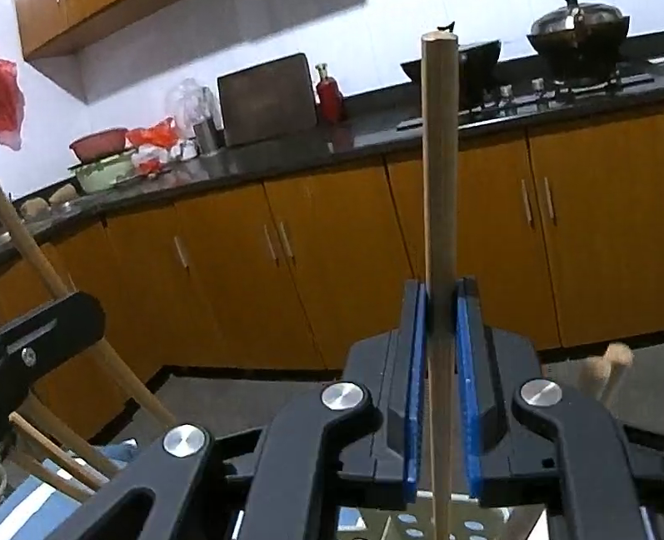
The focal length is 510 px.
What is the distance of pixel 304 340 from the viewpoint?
5.619 feet

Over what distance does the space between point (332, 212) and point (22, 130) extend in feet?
5.409

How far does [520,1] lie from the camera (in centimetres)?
148.6

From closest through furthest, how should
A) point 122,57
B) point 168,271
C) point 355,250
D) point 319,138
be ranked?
1. point 355,250
2. point 319,138
3. point 168,271
4. point 122,57

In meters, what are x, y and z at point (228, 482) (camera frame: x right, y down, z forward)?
(-0.018, 0.035, 0.078)

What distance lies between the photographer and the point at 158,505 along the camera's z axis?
0.065 metres

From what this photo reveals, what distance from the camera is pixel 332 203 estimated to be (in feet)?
4.728

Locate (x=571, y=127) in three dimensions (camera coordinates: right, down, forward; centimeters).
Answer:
(57.9, -33.7, 112.0)

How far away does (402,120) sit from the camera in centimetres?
150.2

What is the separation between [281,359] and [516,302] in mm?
837

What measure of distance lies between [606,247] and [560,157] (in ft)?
0.922

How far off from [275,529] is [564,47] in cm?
148.0

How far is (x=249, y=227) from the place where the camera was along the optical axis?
1579 millimetres

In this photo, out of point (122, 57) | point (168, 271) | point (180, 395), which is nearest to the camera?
point (168, 271)

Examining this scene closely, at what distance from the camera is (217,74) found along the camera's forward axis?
6.675ft

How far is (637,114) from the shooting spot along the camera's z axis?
1.042 meters

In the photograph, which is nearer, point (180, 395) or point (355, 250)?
point (355, 250)

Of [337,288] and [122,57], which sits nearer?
[337,288]

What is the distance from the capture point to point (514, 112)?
1189mm

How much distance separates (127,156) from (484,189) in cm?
160.9

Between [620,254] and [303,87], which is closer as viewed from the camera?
[620,254]

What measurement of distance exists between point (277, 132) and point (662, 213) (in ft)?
4.626

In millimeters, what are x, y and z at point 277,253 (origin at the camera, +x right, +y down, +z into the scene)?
(-170, -47, 1586)
